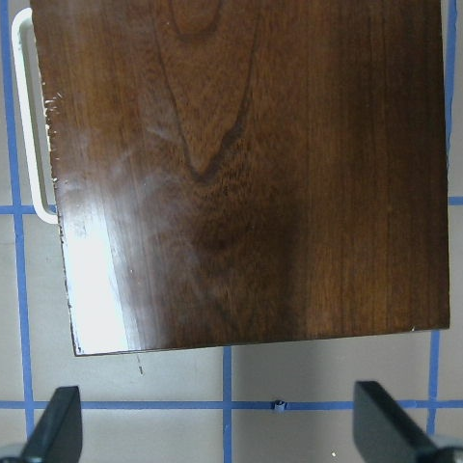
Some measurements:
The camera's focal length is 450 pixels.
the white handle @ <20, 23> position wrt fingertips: 5 inches left; 8 inches up; 8 inches forward
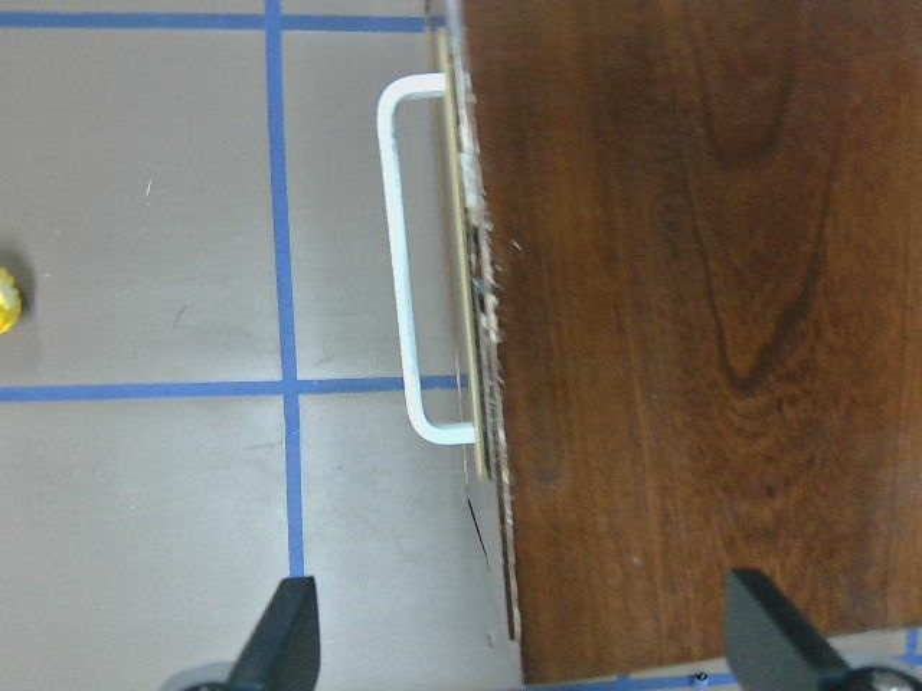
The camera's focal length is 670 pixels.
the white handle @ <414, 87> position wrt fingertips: 1 inch left; 6 inches up; 6 inches forward
